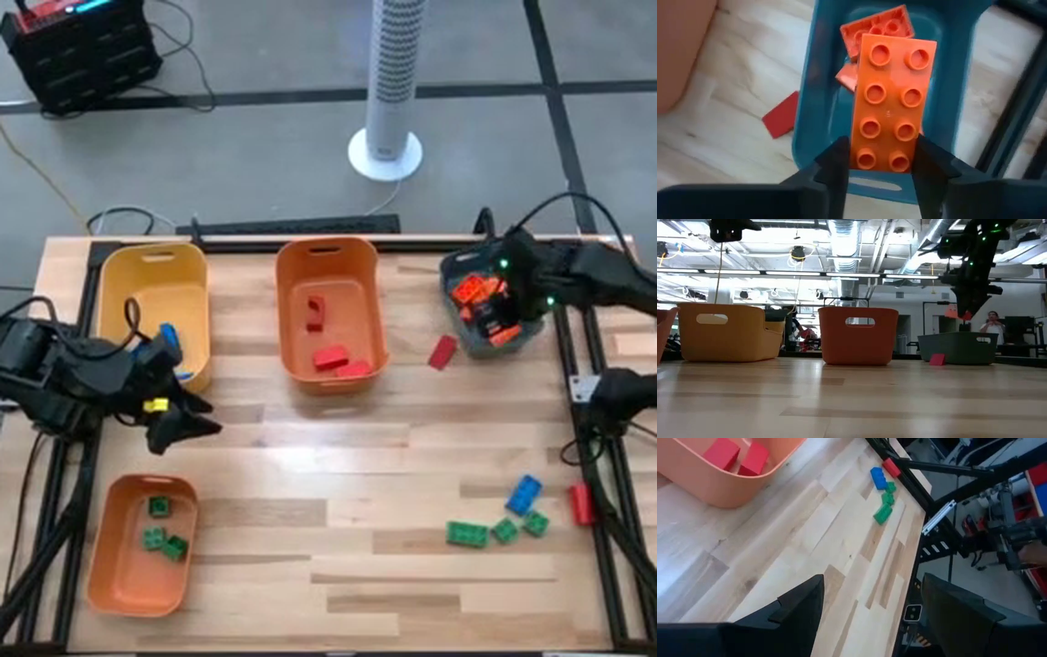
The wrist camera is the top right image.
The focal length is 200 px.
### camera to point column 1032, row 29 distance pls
The depth of point column 1032, row 29 is 9.0 inches.

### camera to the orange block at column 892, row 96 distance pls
The depth of the orange block at column 892, row 96 is 3.4 inches.

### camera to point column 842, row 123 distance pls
The depth of point column 842, row 123 is 9.0 inches.

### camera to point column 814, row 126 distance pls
The depth of point column 814, row 126 is 7.4 inches.

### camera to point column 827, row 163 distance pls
The depth of point column 827, row 163 is 2.9 inches.

